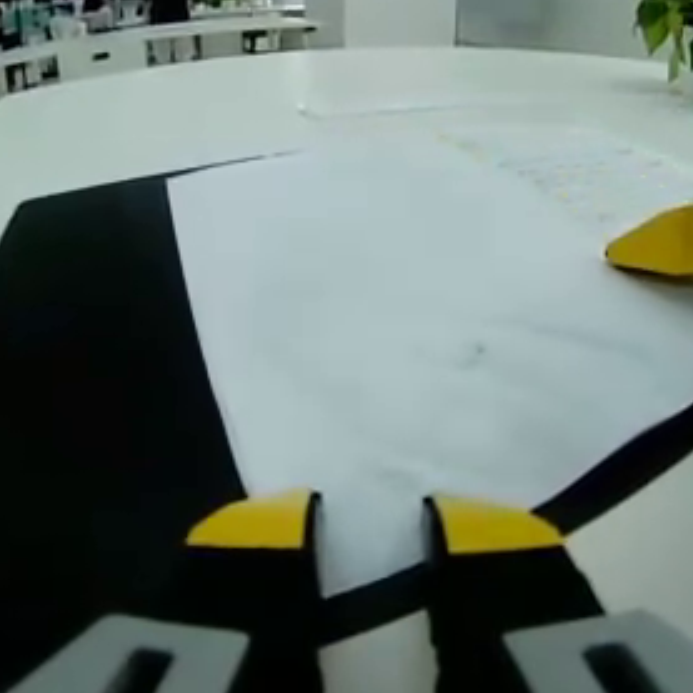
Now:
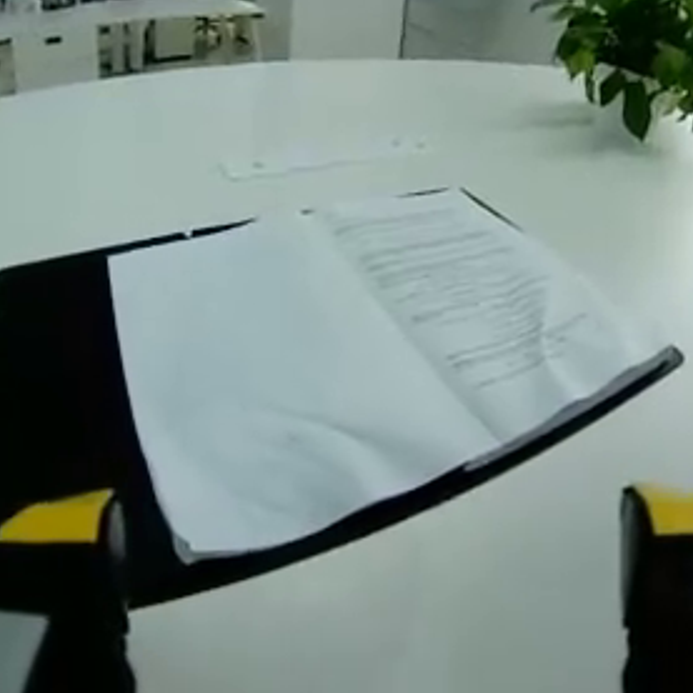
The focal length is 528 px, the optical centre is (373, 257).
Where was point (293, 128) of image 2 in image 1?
[375, 87]
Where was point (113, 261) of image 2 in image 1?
[174, 183]
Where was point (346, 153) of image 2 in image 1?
[441, 101]
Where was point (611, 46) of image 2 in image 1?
out of view
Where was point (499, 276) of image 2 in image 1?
[665, 185]
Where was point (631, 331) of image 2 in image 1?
out of view
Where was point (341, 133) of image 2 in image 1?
[429, 89]
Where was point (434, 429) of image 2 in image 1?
[672, 333]
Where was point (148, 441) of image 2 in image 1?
[220, 376]
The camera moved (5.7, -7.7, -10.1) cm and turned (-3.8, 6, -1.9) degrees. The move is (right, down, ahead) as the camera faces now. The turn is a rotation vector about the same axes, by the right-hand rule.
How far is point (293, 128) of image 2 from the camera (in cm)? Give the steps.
In image 1: (375, 87)
Lens distortion: too large to triangulate
Estimated depth ≈ 72.8 cm
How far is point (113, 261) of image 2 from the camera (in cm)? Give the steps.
In image 1: (174, 183)
Lens distortion: too large to triangulate
Estimated depth ≈ 40.9 cm
